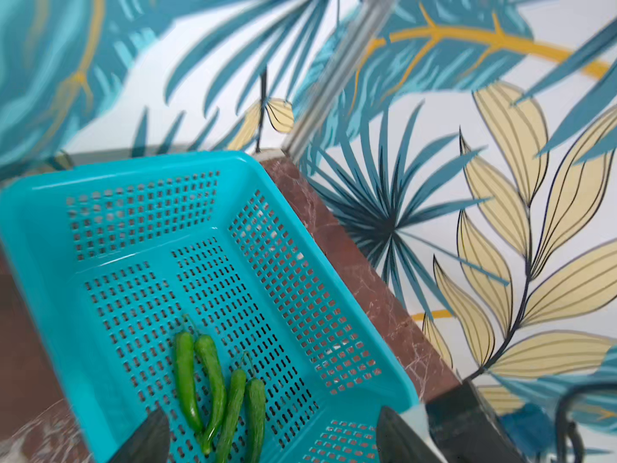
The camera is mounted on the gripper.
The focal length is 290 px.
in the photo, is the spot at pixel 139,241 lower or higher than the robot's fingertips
higher
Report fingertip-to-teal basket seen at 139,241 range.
about 29.6 centimeters
